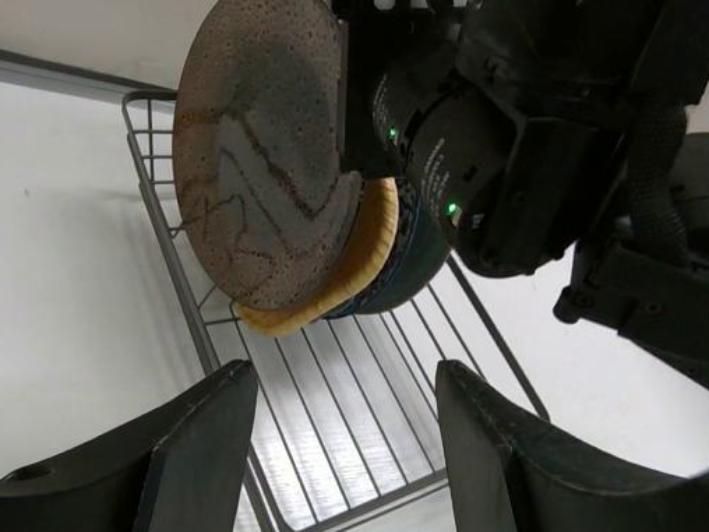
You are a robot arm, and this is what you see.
Prompt: What side-to-side motion aligns the claw with the brown plate at [267, 200], in millimeters? Format: JSON Count left as positive.
Response: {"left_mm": 69}

Prompt: Current distance from fingertips to the rack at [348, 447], in millimeters? Format: JSON
Response: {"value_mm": 350}

Prompt: Would the hand remain short of the brown plate at [267, 200] following a 480 mm forward move along its axis? Format: JSON
Response: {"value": false}

